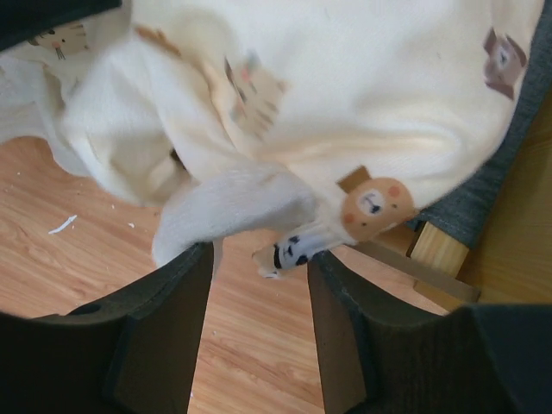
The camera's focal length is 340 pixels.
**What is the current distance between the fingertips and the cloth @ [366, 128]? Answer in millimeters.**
approx 68 millimeters

